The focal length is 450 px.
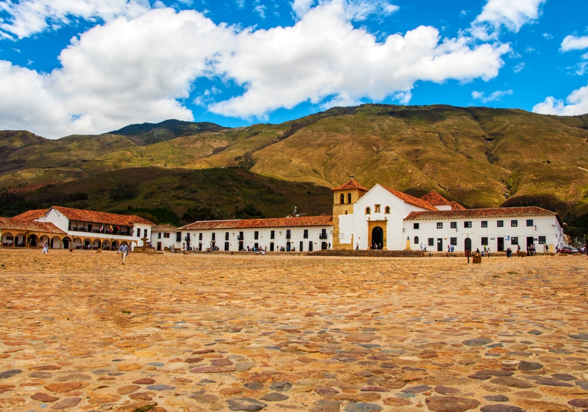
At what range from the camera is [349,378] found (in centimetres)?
385

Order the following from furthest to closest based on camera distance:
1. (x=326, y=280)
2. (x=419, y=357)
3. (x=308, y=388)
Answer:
(x=326, y=280)
(x=419, y=357)
(x=308, y=388)

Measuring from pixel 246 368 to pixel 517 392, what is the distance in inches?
90.8

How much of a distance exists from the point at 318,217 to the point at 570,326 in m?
53.4

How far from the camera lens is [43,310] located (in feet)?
24.4

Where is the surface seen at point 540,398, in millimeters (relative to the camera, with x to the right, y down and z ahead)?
(1811, 1415, 3268)

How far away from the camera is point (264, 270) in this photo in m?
19.4

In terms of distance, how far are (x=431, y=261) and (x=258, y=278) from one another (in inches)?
708

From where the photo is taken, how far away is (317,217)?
59.3 meters

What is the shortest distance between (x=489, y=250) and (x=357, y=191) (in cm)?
1618

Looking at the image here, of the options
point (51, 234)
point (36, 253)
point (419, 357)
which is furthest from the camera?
point (51, 234)

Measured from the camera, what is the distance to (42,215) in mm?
63798

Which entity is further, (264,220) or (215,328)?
(264,220)

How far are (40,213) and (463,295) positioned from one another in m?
68.9

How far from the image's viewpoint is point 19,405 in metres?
3.13

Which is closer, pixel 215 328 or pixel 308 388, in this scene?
pixel 308 388

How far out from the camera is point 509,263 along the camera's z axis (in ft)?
77.7

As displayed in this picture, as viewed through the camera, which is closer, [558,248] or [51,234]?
[558,248]

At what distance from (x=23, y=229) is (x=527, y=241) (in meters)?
57.0

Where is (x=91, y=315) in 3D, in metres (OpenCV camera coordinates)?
(-3.20, 1.73, 7.11)

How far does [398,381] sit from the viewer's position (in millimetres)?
3747

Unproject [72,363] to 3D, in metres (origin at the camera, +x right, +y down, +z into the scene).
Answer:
(-2.11, 1.50, 4.27)

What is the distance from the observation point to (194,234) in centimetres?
6693
